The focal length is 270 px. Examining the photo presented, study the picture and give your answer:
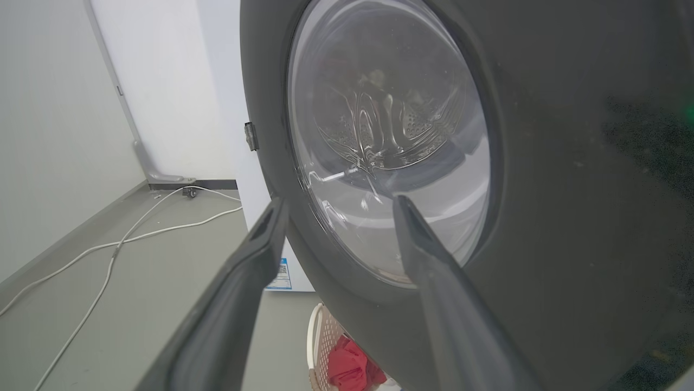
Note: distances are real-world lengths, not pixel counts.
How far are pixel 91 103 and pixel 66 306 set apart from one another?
0.678 meters

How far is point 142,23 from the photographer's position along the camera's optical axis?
0.895 metres

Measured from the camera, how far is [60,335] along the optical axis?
61.4cm

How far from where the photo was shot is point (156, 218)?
3.469ft

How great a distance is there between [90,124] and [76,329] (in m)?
0.687

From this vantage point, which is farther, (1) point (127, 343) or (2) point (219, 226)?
(2) point (219, 226)

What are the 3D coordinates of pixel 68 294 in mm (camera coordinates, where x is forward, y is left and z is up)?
(727, 802, -306)

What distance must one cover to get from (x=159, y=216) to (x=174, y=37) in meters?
0.685

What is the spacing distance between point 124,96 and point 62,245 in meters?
0.599

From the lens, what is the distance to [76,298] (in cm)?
71.3

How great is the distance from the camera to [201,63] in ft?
3.106

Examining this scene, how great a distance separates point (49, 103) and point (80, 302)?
61.1 cm

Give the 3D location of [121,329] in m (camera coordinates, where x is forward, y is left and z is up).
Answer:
(0.636, 0.557, -0.351)

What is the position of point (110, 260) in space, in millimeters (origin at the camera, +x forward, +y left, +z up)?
(851, 777, -238)

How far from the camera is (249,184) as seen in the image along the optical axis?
52.6 cm

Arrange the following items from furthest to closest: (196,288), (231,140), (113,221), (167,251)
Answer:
(113,221)
(167,251)
(196,288)
(231,140)

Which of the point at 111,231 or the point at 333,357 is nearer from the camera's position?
the point at 333,357

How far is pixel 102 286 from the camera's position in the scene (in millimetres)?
753

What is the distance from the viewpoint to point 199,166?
46.52 inches

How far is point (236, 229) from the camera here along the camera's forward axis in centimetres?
97.6

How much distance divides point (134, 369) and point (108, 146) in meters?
0.837

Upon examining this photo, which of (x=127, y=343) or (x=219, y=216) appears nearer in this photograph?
(x=127, y=343)

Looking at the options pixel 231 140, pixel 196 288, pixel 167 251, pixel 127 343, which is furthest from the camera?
pixel 167 251
